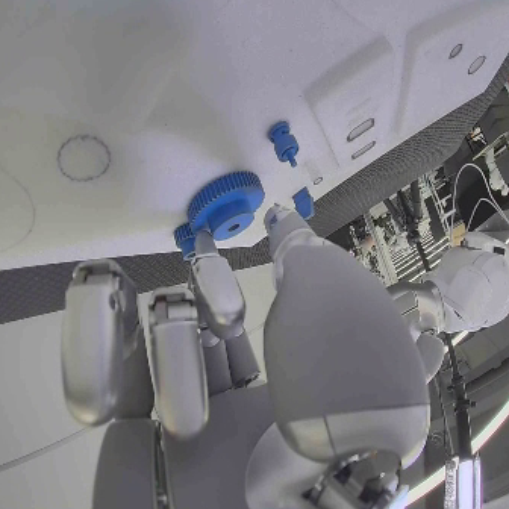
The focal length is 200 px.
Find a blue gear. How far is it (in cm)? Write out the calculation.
Pixel: (227, 205)
Edges: (192, 223), (262, 188)
Apparent span = sqrt((262 - 192)^2 + (223 - 188)^2) = 78 px
True span: about 5.6 cm
Depth = focal length * true span / apparent span = 200 * 5.6 / 78 = 14.4 cm
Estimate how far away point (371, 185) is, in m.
0.344
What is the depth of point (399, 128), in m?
0.162
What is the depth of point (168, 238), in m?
0.170
